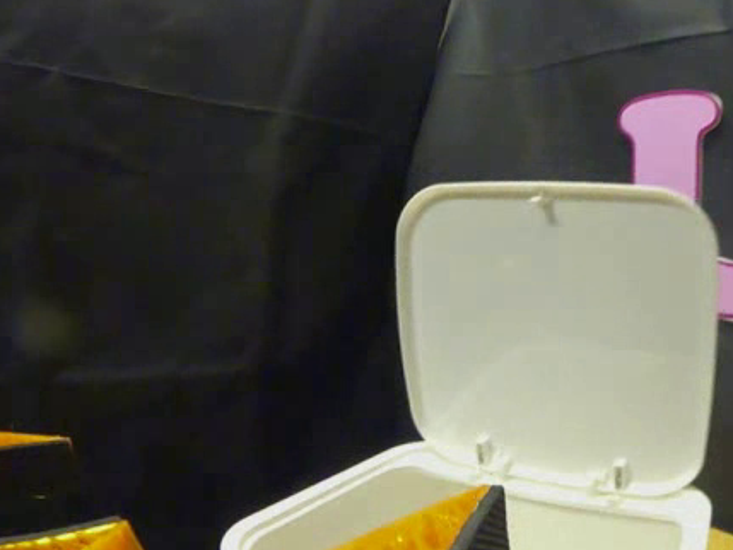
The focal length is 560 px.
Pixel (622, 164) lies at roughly 678 mm from the camera.
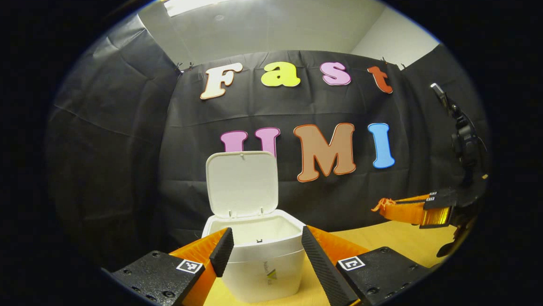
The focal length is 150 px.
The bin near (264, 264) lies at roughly 196 mm from the camera.
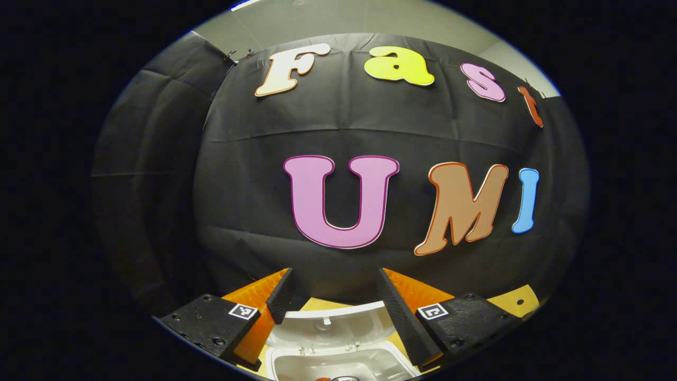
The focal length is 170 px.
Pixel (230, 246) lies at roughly 500 mm from the camera.
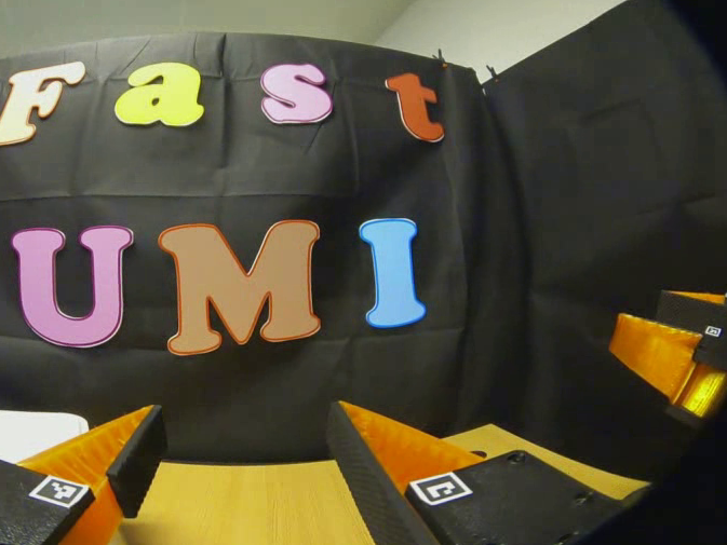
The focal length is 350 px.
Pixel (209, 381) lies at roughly 621 mm from the camera.
